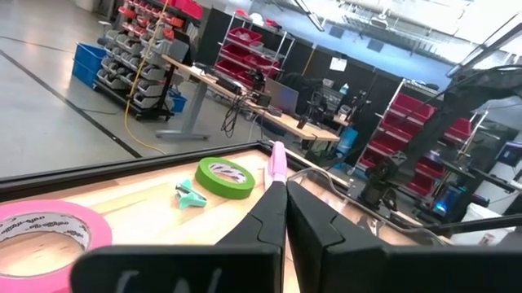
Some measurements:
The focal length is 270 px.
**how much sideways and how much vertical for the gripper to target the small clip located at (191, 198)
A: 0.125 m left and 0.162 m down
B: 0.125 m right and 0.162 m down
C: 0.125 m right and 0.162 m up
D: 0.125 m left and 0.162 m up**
A

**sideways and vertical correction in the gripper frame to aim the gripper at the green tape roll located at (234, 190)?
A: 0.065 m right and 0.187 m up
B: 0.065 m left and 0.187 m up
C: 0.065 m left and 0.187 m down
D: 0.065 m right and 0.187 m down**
C

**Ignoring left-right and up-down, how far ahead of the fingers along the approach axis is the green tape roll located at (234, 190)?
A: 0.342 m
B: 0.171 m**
A

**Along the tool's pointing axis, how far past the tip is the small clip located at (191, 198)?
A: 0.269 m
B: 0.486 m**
A

